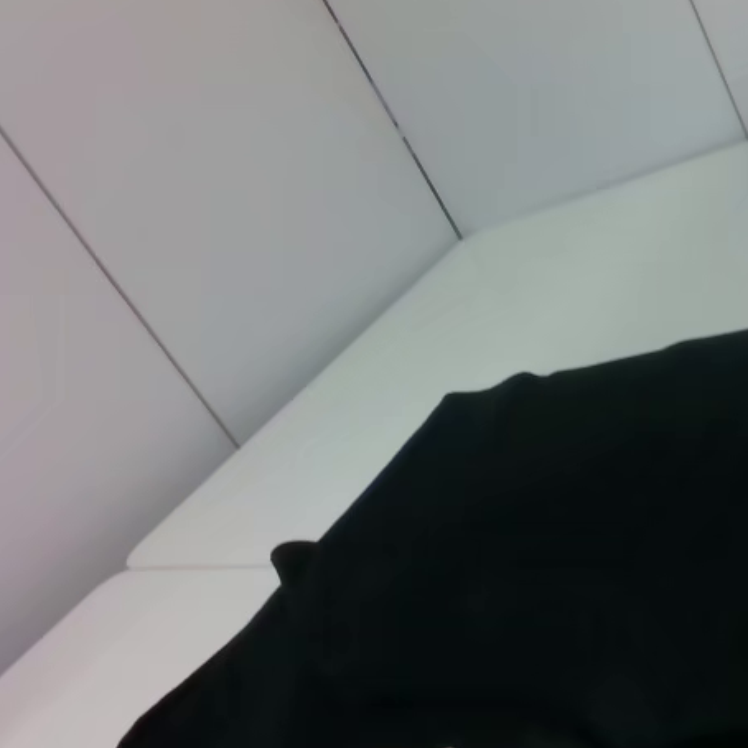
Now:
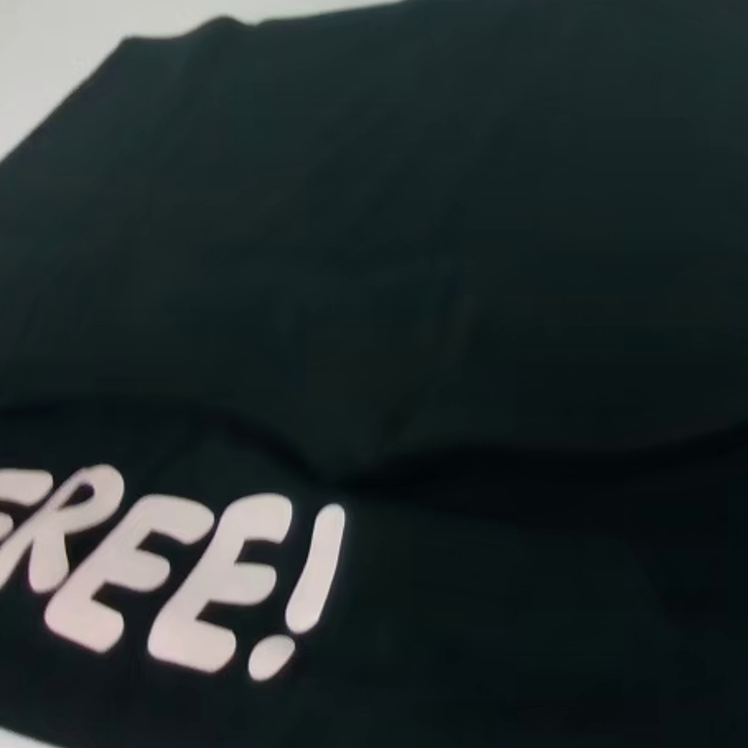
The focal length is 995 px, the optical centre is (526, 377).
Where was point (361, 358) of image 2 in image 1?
[649, 656]
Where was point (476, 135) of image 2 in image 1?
[733, 460]
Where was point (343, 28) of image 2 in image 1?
[617, 375]
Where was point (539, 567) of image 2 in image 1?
out of view
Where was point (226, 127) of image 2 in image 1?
[529, 463]
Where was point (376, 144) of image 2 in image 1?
[650, 471]
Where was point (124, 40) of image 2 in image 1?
[446, 396]
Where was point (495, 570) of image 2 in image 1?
out of view
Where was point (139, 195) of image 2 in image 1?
[464, 522]
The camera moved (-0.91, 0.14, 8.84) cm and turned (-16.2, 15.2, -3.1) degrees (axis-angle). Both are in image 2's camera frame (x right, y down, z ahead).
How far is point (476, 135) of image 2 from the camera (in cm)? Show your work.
In image 1: (733, 460)
Lens distortion: small
Corrected for the turn = (733, 460) rotated by (16.2, -15.2, 3.1) degrees = (469, 179)
Parallax in y = 179 − 135 = 44 px
Pixels from centre = 179 − 377 = -198 px
Depth = (focal length × move down − pixels from centre × move ahead) / parallax = (995 × 0.14 − (-198) × 8.84) / 44 = (139.3 − (-1750.32)) / 44 = 1889.62 / 44 = 42.9 cm
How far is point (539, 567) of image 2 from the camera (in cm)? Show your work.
In image 1: out of view, so can't triangulate
Depth ≈ 26.7 cm
